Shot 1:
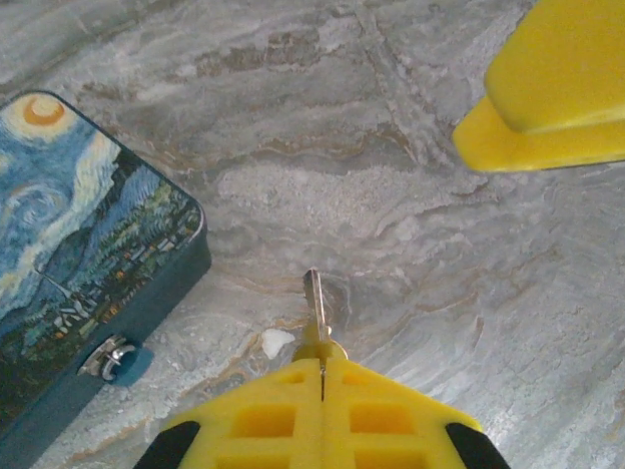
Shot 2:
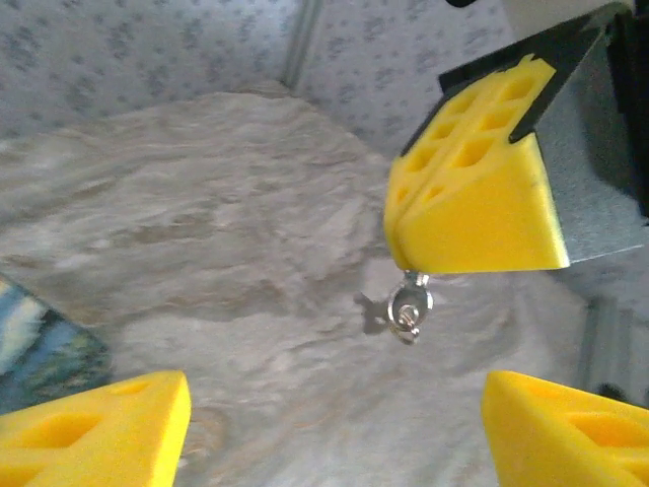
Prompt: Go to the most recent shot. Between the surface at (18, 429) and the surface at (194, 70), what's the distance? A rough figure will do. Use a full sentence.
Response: Taking depth into account, the surface at (18, 429) and the surface at (194, 70) are 26 inches apart.

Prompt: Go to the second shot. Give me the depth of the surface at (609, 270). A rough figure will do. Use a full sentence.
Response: The distance between the lens and the surface at (609, 270) is 26 inches.

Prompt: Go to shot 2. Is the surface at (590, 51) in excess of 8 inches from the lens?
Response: no

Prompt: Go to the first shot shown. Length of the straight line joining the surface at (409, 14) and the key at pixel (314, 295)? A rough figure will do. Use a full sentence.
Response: The estimated distance from the key at pixel (314, 295) to the surface at (409, 14) is 12 inches.

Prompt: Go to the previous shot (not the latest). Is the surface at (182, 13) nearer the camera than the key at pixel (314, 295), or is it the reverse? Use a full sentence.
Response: Looking at the surface at (182, 13) and the key at pixel (314, 295), what sits nearer the lens is the key at pixel (314, 295).

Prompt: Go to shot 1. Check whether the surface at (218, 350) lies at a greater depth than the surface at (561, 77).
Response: yes

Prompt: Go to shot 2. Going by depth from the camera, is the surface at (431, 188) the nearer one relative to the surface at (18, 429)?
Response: no

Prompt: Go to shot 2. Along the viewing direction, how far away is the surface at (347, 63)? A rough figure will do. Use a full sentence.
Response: The z-distance from the camera to the surface at (347, 63) is 30 inches.

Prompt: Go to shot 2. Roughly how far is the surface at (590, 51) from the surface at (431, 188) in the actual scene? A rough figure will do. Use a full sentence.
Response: The vector from the surface at (590, 51) to the surface at (431, 188) has a length of 2 inches.

